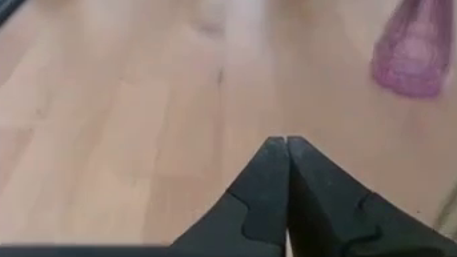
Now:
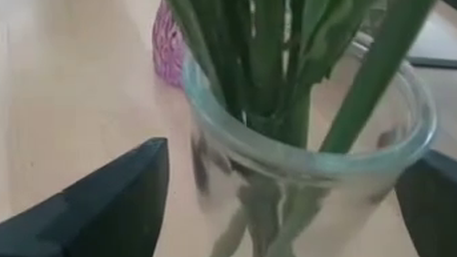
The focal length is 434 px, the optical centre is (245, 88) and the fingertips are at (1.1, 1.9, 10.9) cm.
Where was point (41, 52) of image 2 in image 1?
[289, 51]
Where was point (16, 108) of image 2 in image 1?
[280, 83]
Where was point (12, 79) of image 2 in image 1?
[276, 65]
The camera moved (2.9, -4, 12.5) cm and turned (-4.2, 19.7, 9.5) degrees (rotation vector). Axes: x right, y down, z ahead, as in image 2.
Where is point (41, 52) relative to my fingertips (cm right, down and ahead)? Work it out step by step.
Same point in image 1: (289, 51)
Lens distortion: small
Without the rotation = (289, 51) rotated by (4.2, -19.7, -9.5) degrees = (128, 23)
Disparity in x = 128 - 41 = 87 px
Pixels from centre = 128 - 245 = -117 px
Depth = (focal length · move right - pixels from centre · move ahead) / disparity = (434 · 2.9 - (-117) · 12.5) / 87 = (1258.6 - (-1462.5)) / 87 = 2721.1 / 87 = 31.3 cm
Right of the camera = (x - centre x) · depth / focal length = (41 - 245) · 31.3 / 434 = -14.7 cm
Down from the camera = (y - centre y) · depth / focal length = (52 - 88) · 31.3 / 434 = -2.6 cm
From the fingertips = (right, down, depth) - fingertips = (-14.7, -2.6, 31.3) - (1.1, 1.9, 10.9) = (-15.8, -4.5, 20.4) cm
Between the fingers? no
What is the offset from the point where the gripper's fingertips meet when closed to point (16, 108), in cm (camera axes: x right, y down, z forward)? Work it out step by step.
Same point in image 1: (280, 83)
Lens distortion: small
Without the rotation = (280, 83) rotated by (4.2, -19.7, -9.5) degrees = (124, 57)
Disparity in x = 124 - 16 = 108 px
Pixels from centre = 124 - 245 = -121 px
Depth = (focal length · move right - pixels from centre · move ahead) / disparity = (434 · 2.9 - (-121) · 12.5) / 108 = (1258.6 - (-1512.5)) / 108 = 2771.1 / 108 = 25.7 cm
Right of the camera = (x - centre x) · depth / focal length = (16 - 245) · 25.7 / 434 = -13.6 cm
Down from the camera = (y - centre y) · depth / focal length = (108 - 88) · 25.7 / 434 = 1.2 cm
From the fingertips = (right, down, depth) - fingertips = (-13.6, 1.2, 25.7) - (1.1, 1.9, 10.9) = (-14.7, -0.7, 14.8) cm
Between the fingers? no
